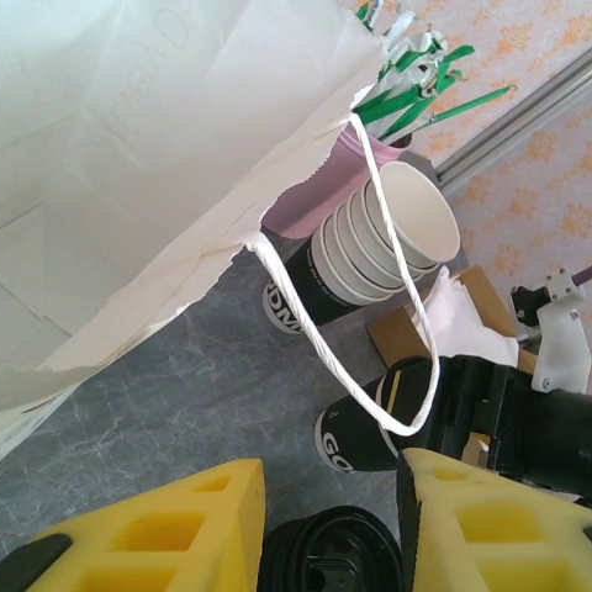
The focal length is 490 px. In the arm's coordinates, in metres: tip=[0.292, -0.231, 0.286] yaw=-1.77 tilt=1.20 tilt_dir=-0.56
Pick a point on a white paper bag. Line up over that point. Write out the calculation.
White paper bag: at (90, 186)
Going straight down, the gripper lands at: (12, 574)
Error right in the image ≈ -0.041 m (measured parallel to the ground, though from here the point appears right of the landing spot)
Error up in the image ≈ 0.229 m
Image right, in the arm's axes = (cos(yaw), sin(yaw)) = (cos(-1.77), sin(-1.77)) = (-0.198, -0.980)
Image up, in the arm's axes = (-sin(yaw), cos(yaw)) = (0.980, -0.198)
Move = error right × image right + error up × image up = -0.041 × (-0.198, -0.980) + 0.229 × (0.980, -0.198) = (0.233, -0.005) m
New position = tip + move = (0.292, -0.231) + (0.233, -0.005) = (0.525, -0.236) m
Distance to move = √(0.233² + (-0.005)²) = 0.233 m
Lined up before the move (within 0.02 m)? 0.233 ≥ 0.02, so no
